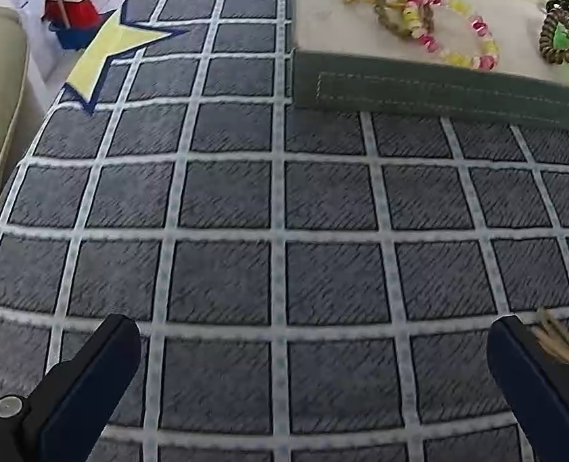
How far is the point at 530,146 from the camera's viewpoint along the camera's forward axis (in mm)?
191

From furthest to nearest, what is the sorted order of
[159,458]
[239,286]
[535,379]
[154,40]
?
[154,40] → [239,286] → [159,458] → [535,379]

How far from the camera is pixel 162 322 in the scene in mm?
143

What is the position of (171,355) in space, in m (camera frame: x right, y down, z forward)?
(-0.039, 0.043, 0.137)

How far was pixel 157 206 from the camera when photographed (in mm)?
169

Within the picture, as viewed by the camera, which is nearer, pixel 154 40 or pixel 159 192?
pixel 159 192

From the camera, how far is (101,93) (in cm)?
20.7

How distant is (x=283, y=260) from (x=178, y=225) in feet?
0.15

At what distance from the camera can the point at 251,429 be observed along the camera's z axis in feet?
0.41

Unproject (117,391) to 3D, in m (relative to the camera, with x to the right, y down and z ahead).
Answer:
(-0.042, 0.040, 0.092)

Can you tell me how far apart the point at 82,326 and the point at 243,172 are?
0.09m

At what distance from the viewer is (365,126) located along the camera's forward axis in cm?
19.5

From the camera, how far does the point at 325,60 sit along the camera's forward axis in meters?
0.17

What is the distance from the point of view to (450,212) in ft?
0.56

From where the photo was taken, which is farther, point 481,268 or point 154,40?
point 154,40

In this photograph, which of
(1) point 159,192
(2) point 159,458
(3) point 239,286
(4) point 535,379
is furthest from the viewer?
(1) point 159,192

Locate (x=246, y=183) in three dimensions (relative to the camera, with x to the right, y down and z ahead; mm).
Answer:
(-16, -20, 175)

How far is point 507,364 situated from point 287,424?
0.232ft

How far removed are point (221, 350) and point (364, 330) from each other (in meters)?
0.05

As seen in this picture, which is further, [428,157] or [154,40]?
[154,40]

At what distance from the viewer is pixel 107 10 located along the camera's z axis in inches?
48.82

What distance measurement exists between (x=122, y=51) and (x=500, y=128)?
0.743 feet

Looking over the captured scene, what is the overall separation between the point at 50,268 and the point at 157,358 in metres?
0.06
